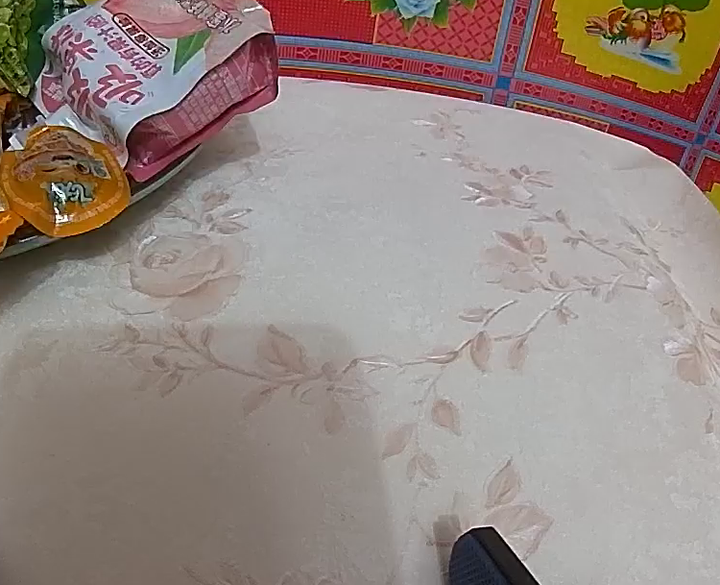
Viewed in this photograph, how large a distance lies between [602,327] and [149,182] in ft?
0.48

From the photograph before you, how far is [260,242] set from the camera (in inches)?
7.06

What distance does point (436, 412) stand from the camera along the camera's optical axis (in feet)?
0.47

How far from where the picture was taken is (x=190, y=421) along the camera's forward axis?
0.424ft

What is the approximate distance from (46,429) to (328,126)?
16.9 cm

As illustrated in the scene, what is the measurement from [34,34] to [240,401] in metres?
0.15

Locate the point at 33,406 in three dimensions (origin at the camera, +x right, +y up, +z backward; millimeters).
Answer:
(-77, -26, -123)

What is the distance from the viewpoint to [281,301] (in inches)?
6.39

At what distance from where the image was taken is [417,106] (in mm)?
270

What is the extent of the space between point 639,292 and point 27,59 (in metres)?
0.23

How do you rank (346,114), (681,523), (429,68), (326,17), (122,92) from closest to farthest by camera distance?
(681,523)
(122,92)
(346,114)
(326,17)
(429,68)

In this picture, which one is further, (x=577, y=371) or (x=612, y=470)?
(x=577, y=371)

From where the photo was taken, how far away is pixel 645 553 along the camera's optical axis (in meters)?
0.12

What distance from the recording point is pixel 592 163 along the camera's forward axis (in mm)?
260

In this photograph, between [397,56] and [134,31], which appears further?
[397,56]

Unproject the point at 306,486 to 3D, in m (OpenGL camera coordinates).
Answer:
(-0.011, -0.042, -0.123)

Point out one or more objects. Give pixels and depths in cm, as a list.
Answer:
- pale pink floral tablecloth [315,321]: 15.9 cm

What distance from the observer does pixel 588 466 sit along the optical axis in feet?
0.46
